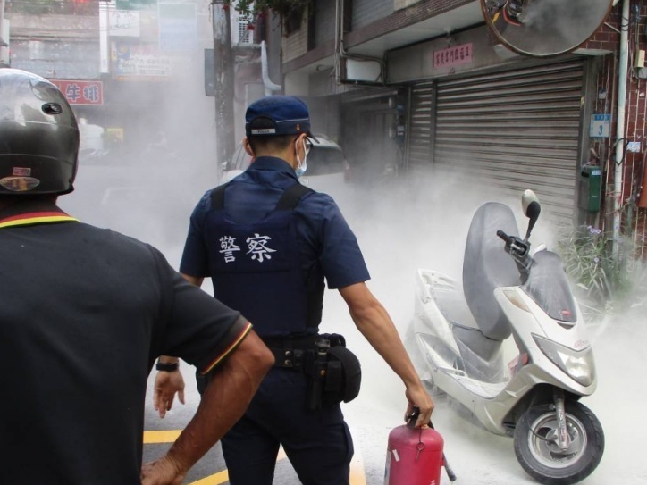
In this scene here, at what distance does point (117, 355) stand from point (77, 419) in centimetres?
16

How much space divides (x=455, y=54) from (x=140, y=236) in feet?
20.8

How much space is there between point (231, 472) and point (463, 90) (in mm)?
7573

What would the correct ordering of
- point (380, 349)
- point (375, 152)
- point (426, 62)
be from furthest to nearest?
1. point (375, 152)
2. point (426, 62)
3. point (380, 349)

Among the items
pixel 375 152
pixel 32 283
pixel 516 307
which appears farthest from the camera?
pixel 375 152

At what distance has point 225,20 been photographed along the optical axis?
577 inches

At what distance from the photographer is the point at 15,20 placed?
5166 centimetres

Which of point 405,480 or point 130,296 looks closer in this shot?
point 130,296

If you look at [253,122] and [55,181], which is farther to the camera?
[253,122]

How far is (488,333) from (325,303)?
359 cm

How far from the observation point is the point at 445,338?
4.85 meters

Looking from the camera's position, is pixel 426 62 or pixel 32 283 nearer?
pixel 32 283

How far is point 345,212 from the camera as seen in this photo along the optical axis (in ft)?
34.9

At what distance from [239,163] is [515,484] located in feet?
29.2

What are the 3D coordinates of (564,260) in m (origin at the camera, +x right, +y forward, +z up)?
(2.12, 6.47, -0.16)

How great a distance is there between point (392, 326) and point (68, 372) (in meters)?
1.48

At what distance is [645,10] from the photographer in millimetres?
6400

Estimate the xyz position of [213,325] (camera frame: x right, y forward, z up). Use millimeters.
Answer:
(-259, 1724, -195)

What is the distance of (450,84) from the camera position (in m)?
9.92

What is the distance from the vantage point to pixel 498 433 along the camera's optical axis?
13.8 ft

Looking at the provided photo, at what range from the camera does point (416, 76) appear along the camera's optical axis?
34.2 ft

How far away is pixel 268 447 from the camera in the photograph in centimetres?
277

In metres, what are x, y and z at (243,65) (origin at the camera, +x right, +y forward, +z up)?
(-2.45, 22.60, 5.43)
